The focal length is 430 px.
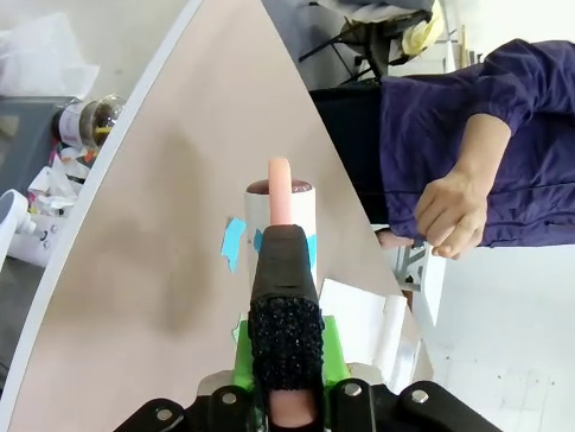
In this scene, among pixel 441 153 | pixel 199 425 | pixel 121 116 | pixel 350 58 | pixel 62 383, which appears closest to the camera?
pixel 199 425

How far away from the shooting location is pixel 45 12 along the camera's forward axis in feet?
2.912

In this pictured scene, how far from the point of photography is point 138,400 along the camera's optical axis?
0.249m

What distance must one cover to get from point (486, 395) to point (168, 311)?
11.984 ft

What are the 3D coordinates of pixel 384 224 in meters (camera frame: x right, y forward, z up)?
(0.211, 0.912, -0.018)

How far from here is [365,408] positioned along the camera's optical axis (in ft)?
0.308

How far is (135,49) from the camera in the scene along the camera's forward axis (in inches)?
46.66

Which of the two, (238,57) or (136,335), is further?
(238,57)

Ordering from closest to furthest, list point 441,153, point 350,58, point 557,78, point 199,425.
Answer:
1. point 199,425
2. point 557,78
3. point 441,153
4. point 350,58

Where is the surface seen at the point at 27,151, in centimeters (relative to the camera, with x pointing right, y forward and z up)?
(-41.6, 59.8, 10.9)

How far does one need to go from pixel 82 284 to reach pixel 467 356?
3.811 metres

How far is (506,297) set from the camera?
3.491m

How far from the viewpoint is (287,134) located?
40.9 cm

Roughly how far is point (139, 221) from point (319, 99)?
2.177 feet

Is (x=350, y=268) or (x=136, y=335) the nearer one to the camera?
(x=136, y=335)

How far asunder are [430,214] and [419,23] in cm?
187.7

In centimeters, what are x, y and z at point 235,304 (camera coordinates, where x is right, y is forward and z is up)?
(-4.3, 34.6, -7.3)

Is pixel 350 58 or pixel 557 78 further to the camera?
pixel 350 58

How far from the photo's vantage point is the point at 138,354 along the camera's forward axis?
0.821 feet

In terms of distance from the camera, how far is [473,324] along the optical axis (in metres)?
3.524

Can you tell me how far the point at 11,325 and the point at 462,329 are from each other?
11.803 feet

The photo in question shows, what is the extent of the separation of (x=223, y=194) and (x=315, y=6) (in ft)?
7.469

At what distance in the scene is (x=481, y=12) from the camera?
10.331 feet
